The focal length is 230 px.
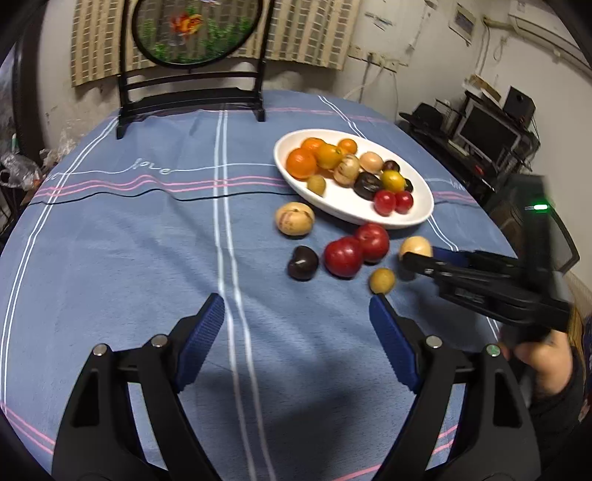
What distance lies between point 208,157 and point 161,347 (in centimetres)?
31.8

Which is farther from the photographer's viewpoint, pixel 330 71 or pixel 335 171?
pixel 330 71

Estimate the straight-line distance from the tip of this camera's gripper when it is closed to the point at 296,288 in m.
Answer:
0.074

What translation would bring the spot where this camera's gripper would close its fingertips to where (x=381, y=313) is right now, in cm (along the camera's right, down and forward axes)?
(4.1, 0.3, -3.1)

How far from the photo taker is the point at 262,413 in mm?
124

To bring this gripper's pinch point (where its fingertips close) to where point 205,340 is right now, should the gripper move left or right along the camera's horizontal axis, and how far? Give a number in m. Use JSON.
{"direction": "left", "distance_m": 0.039}

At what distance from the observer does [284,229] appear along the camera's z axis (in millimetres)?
235

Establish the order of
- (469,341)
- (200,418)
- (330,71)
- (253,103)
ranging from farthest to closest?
1. (330,71)
2. (253,103)
3. (469,341)
4. (200,418)

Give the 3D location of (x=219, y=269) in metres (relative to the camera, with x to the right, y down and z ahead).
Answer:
(-0.069, 0.032, 0.197)

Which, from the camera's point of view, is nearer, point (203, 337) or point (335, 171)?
point (203, 337)

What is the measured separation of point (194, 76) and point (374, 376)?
61.1 cm

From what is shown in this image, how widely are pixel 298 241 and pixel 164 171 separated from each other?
22.5cm

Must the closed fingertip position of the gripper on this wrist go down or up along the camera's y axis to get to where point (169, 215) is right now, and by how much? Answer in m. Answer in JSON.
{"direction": "up", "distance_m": 0.056}

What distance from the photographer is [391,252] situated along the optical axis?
254mm

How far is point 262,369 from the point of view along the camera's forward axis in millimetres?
148

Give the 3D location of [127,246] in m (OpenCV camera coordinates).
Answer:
(-0.178, 0.013, 0.192)

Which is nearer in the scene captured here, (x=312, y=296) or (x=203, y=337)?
(x=203, y=337)

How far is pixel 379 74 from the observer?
3.348 feet

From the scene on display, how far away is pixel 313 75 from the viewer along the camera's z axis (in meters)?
0.984

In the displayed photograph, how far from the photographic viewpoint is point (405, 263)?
8.20 inches

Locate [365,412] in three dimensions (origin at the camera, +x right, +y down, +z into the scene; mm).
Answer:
(55, 139, 132)

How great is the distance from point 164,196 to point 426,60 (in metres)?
1.608

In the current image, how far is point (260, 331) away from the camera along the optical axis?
0.557 ft

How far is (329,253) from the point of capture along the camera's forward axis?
0.691ft

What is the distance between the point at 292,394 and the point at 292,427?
27 mm

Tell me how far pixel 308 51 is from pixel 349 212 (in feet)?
3.120

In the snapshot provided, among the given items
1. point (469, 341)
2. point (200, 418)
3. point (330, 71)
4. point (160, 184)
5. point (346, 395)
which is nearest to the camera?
point (200, 418)
